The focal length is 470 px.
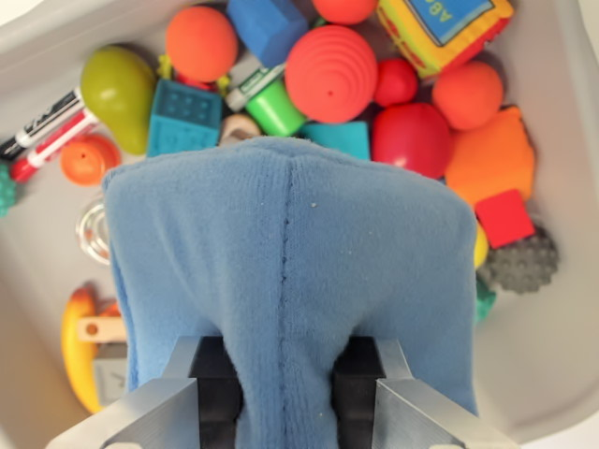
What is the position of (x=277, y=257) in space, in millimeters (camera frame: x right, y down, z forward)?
(-6, 7, 101)

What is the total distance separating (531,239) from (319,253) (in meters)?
0.420

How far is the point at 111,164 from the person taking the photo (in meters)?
0.466

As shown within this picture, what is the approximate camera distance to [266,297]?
100mm

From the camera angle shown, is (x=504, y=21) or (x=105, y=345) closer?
(x=504, y=21)

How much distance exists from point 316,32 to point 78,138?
0.253 meters

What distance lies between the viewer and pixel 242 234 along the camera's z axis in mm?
102

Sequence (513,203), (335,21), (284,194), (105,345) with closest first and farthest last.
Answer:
1. (284,194)
2. (335,21)
3. (513,203)
4. (105,345)

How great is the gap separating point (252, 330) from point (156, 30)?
0.417 meters

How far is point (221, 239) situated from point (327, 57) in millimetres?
312

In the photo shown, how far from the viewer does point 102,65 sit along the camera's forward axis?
0.411m

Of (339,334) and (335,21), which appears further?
(335,21)

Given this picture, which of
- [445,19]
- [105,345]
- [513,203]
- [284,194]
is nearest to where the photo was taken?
[284,194]

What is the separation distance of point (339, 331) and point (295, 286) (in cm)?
1.5

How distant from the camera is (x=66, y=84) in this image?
0.464 m

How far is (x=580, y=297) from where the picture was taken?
45.6cm

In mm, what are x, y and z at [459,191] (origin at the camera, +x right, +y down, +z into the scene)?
(147, -33, 456)

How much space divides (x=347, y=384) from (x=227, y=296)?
1.23 inches

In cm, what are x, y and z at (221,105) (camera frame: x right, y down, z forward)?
(-7.5, -10.8, 42.6)

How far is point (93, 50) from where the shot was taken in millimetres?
435

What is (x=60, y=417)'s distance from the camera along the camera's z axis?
523 mm

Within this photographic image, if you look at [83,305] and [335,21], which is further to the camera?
[83,305]

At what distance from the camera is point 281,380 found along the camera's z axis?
9.9cm
